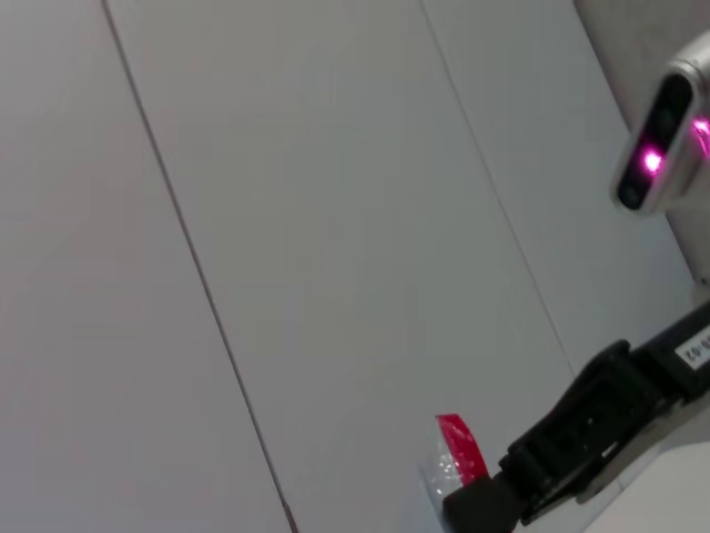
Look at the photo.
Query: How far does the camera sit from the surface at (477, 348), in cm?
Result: 59.8cm
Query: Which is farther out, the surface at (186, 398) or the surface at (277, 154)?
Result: the surface at (277, 154)
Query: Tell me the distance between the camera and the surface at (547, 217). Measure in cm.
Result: 72.6cm
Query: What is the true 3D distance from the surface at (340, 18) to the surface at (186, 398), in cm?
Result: 37.7cm
